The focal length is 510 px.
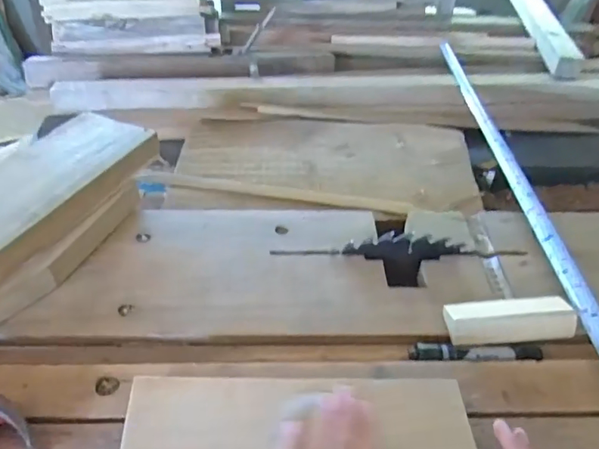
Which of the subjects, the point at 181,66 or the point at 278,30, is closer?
the point at 181,66

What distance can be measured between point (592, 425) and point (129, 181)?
1.807ft

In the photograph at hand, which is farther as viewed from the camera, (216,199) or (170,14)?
(170,14)

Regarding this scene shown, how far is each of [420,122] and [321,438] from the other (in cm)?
60.7

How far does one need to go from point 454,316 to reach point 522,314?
0.212ft

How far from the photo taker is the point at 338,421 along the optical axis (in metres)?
0.406

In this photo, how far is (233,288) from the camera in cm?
56.1

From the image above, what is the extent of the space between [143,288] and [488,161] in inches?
22.21

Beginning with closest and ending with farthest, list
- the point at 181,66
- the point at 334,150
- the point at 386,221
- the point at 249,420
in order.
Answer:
the point at 249,420 → the point at 386,221 → the point at 334,150 → the point at 181,66

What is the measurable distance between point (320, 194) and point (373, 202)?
0.079 m

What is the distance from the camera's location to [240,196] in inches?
28.68

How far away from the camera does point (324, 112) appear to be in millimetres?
870

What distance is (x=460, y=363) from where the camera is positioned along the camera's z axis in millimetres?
505

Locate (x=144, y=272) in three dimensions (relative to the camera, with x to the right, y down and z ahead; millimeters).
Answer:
(-175, 54, 574)

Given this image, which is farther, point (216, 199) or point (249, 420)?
point (216, 199)

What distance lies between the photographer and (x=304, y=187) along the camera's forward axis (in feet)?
2.435

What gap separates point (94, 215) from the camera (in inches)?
23.09

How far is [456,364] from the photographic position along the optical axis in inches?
19.84

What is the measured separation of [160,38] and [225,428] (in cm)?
83.2

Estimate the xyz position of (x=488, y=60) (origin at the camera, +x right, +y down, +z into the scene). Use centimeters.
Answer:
(40.4, -35.1, 109.7)

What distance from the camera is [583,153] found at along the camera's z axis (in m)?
0.920

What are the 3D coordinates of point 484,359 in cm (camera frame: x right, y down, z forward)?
(18.4, 13.4, 50.9)

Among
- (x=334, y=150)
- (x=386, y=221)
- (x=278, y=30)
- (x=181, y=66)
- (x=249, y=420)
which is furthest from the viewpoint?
(x=278, y=30)
